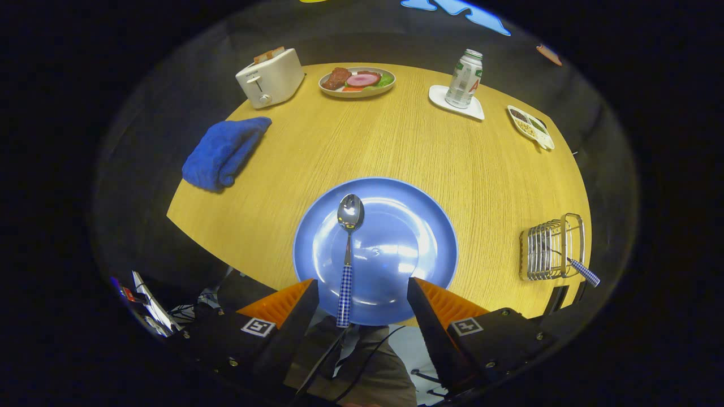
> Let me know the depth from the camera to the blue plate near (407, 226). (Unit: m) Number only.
0.240
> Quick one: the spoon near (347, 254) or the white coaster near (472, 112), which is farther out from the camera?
white coaster
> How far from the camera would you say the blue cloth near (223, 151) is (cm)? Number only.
23.7
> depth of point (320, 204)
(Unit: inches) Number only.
9.3
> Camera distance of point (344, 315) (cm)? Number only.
16.7
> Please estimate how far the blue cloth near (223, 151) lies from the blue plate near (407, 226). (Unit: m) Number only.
0.337
